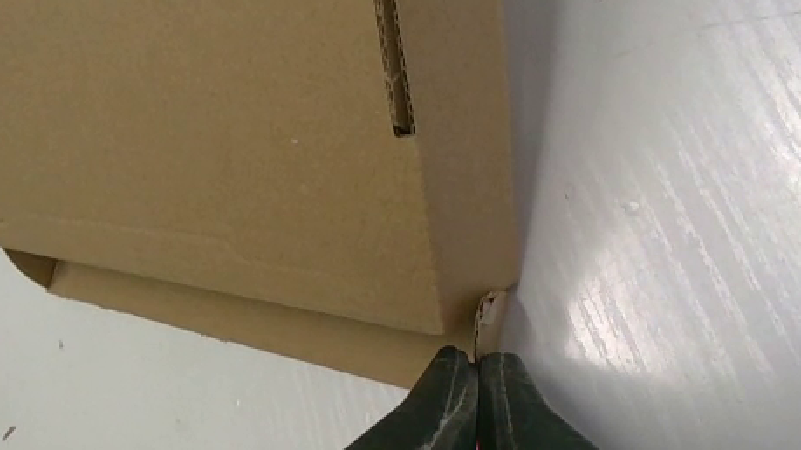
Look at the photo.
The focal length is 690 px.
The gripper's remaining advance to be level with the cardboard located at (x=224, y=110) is 5 centimetres.
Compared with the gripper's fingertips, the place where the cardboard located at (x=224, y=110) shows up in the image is higher.
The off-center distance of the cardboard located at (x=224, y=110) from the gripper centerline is 6 centimetres to the left.
